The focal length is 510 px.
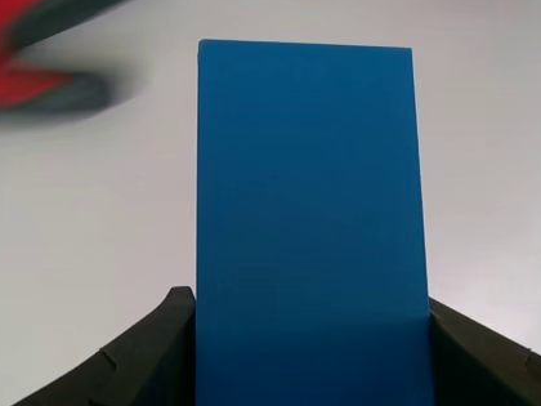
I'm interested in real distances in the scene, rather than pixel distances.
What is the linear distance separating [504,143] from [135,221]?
285mm

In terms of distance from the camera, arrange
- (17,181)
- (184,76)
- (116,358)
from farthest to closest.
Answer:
(184,76) > (17,181) > (116,358)

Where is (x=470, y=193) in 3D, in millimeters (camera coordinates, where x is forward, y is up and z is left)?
(377, 6, -145)

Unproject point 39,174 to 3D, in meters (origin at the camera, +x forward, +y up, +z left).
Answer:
(0.229, 0.013, 0.108)

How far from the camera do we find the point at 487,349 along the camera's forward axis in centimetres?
7.4

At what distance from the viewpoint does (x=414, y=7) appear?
0.378 m

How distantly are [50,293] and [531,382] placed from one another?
0.211 meters

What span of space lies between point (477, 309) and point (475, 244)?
0.155 feet

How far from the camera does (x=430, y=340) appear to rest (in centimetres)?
8.5

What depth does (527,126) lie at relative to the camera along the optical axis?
1.298 ft

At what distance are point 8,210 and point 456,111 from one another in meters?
0.307

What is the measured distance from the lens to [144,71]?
0.317m

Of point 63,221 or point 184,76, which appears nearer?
point 63,221

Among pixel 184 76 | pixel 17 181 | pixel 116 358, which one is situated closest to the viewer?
pixel 116 358

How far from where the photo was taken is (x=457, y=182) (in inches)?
14.76

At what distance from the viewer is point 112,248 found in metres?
0.238

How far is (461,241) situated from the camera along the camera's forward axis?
1.214 feet

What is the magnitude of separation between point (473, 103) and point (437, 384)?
1.115ft

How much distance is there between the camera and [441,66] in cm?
37.9

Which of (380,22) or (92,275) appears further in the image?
(380,22)

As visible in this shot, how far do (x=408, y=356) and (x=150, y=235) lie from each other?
0.176 m

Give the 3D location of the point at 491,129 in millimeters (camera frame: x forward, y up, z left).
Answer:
(386, 54, -163)

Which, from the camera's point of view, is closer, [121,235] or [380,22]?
[121,235]
